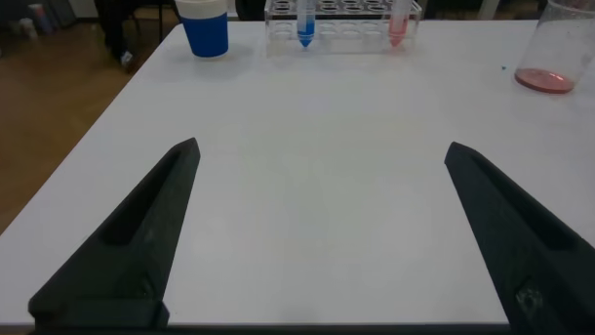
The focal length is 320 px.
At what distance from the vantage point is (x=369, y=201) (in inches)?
11.33

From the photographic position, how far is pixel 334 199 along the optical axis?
0.948ft

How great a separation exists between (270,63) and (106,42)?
2036 millimetres

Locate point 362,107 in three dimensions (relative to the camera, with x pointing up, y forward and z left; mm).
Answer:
(76, 399, -82)

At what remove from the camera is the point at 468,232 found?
0.261 metres

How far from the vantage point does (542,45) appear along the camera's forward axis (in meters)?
0.394

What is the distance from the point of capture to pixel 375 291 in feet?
0.745

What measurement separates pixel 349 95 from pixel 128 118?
0.930ft

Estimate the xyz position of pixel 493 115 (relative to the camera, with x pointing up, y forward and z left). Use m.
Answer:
(0.064, 0.386, -0.241)

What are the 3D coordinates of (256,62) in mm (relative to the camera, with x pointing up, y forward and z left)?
(164, 492, 65)

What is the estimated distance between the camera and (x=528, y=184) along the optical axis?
0.304m

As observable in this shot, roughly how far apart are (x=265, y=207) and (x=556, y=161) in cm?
30.4

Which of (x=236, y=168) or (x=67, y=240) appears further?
(x=236, y=168)

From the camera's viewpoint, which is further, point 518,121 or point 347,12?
point 347,12

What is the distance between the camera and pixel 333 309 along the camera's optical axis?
0.714 ft

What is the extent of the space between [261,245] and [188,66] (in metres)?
0.347

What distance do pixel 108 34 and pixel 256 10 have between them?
1.284m

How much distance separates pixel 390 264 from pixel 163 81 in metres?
0.391

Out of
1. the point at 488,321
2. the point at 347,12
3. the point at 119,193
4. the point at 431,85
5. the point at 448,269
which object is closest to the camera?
the point at 488,321

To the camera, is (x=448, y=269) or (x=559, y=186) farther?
(x=559, y=186)

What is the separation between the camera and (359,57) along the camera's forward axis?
50.6 centimetres

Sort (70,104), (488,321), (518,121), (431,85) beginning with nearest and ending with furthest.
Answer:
(488,321)
(518,121)
(431,85)
(70,104)

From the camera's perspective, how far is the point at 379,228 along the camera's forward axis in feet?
0.876
